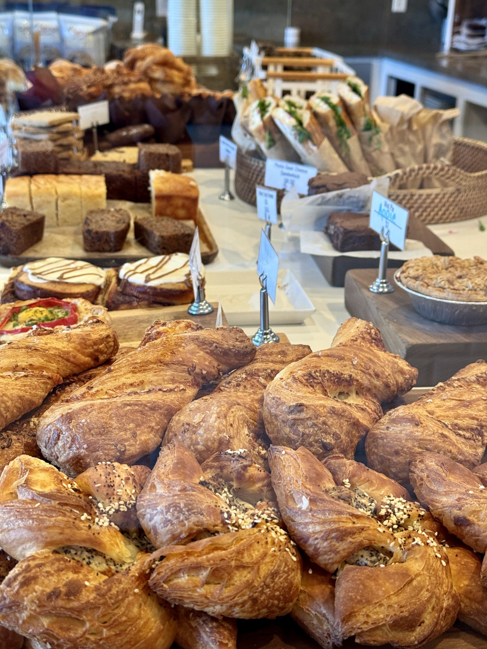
Operator: How far off is the wooden tray at <349, 263> from the slice of dark bread at <163, 234> (metres)? A rough figure will do.
Robot: About 0.3 metres
Operator: Estimate the physical length of the slice of dark bread at <163, 234> from the picture. I need it in metres. A rough figure will do.
Robot: About 0.1 metres
Operator: depth from camera for the wrapped sandwich at <367, 126>
I need it in metres. A rough figure will do.
Robot: About 1.7 metres
Operator: how far away is the wooden tray at <349, 263> from the camera in this shot
I need it in metres. A rough figure will do.
Robot: About 1.4 metres
